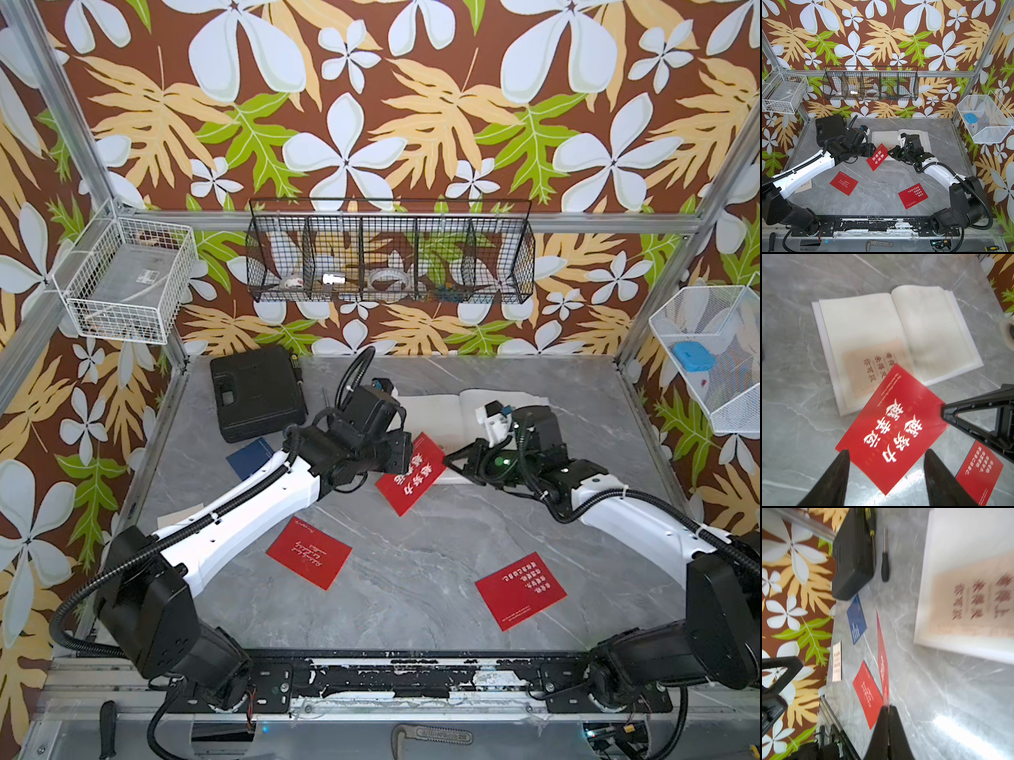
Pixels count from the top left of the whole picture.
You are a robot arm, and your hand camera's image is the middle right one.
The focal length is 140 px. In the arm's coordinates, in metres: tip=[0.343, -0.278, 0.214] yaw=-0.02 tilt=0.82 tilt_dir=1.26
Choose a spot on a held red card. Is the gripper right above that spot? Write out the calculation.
Held red card: at (892, 428)
Where the gripper would land: (864, 443)
Gap right in the image ≈ 0.033 m
Gap up in the image ≈ 0.018 m
Image right, in the arm's axes = (cos(yaw), sin(yaw)) = (cos(-0.02), sin(-0.02)) = (1.000, -0.020)
Image up, in the arm's axes = (-sin(yaw), cos(yaw)) = (0.020, 1.000)
Move = gap right × image right + gap up × image up = 0.033 × (1.000, -0.020) + 0.018 × (0.020, 1.000) = (0.033, 0.017) m
Goal = tip + move = (0.343, -0.278) + (0.033, 0.017) = (0.376, -0.261) m
Distance to move = √(0.033² + 0.017²) = 0.037 m
Lined up (within 0.02 m)? 0.037 ≥ 0.02, so no
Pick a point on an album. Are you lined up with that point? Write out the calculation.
Album: at (930, 326)
Where the gripper would land: (864, 443)
Gap right in the image ≈ 0.182 m
Gap up in the image ≈ 0.267 m
Image right, in the arm's axes = (cos(yaw), sin(yaw)) = (cos(-0.02), sin(-0.02)) = (1.000, -0.020)
Image up, in the arm's axes = (-sin(yaw), cos(yaw)) = (0.020, 1.000)
Move = gap right × image right + gap up × image up = 0.182 × (1.000, -0.020) + 0.267 × (0.020, 1.000) = (0.187, 0.263) m
Goal = tip + move = (0.343, -0.278) + (0.187, 0.263) = (0.530, -0.015) m
Distance to move = √(0.187² + 0.263²) = 0.323 m
Lined up (within 0.02 m)? 0.323 ≥ 0.02, so no
